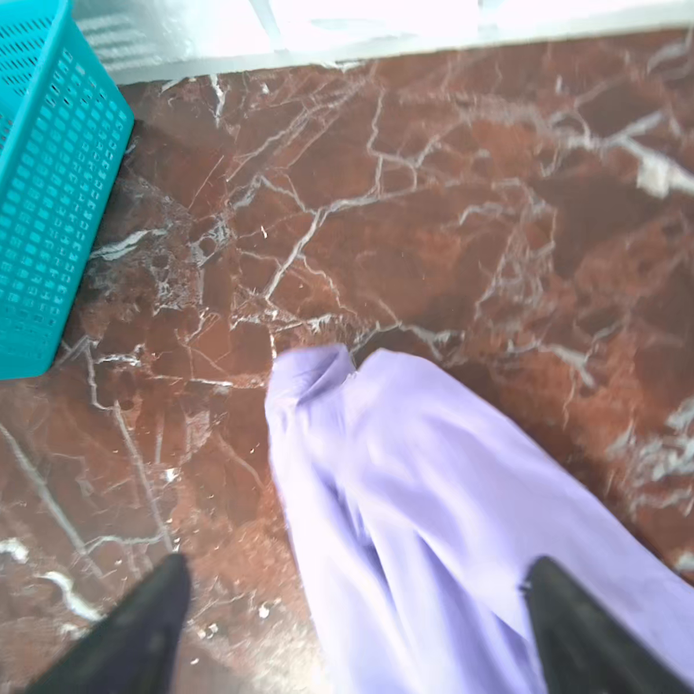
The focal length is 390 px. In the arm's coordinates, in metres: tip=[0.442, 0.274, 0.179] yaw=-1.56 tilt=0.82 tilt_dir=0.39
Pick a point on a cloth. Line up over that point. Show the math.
Cloth: at (412, 480)
Spot straight below the gripper: (437, 514)
Error right in the picture: about -0.013 m
Error up in the picture: about 0.017 m
Picture right, in the arm's axes = (cos(yaw), sin(yaw)) = (cos(-1.56), sin(-1.56)) = (0.011, -1.000)
Picture up, in the arm's axes = (-sin(yaw), cos(yaw)) = (1.000, 0.011)
Move = error right * picture right + error up * picture up = -0.013 * (0.011, -1.000) + 0.017 * (1.000, 0.011) = (0.017, 0.013) m
Goal = tip + move = (0.442, 0.274) + (0.017, 0.013) = (0.459, 0.287) m
Length of the move = sqrt(0.017^2 + 0.013^2) = 0.021 m
Lined up before moving (within 0.02 m)? 0.021 >= 0.02, so no
